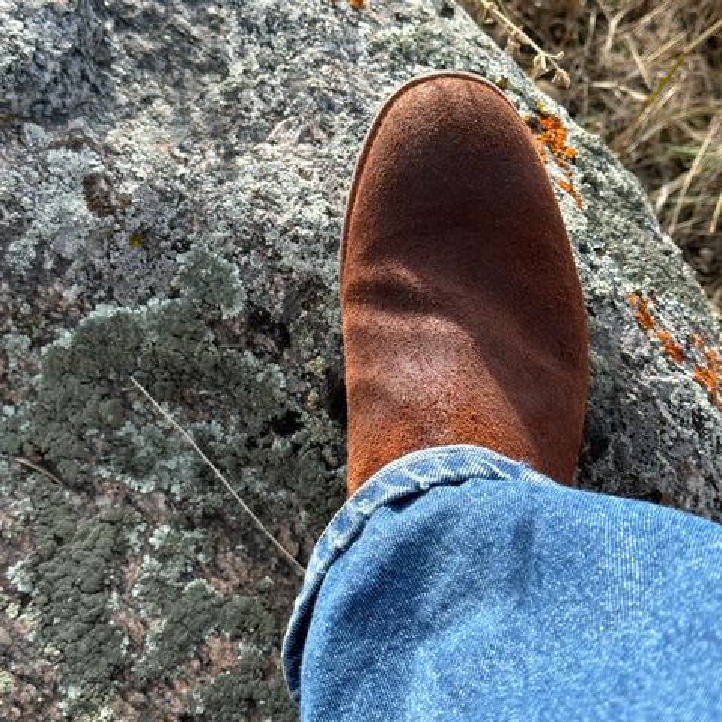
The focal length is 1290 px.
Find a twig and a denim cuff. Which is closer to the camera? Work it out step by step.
Twig: at (220, 477), depth ≈ 58.4 cm
Denim cuff: at (375, 498), depth ≈ 52.8 cm
Compare the depths: 52.8 < 58.4
Closer: denim cuff
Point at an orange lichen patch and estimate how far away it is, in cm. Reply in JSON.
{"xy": [554, 148], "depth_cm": 63.1}
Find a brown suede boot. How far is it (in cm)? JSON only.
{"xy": [458, 288], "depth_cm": 59.3}
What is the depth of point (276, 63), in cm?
59.6
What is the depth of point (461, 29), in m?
0.627
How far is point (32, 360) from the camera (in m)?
0.568
